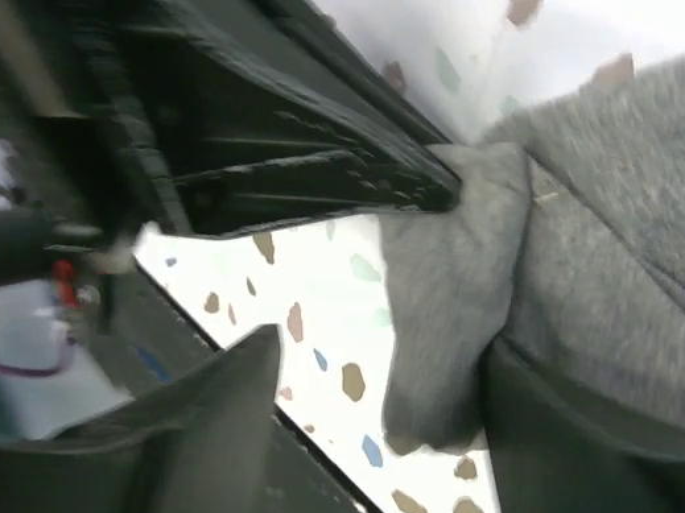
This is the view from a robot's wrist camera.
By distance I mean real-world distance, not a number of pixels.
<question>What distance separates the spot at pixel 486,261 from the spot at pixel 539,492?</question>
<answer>6.6 centimetres.</answer>
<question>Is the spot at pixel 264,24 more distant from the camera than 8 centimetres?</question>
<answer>Yes.</answer>
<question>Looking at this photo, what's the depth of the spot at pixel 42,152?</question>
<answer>11.4 centimetres.</answer>
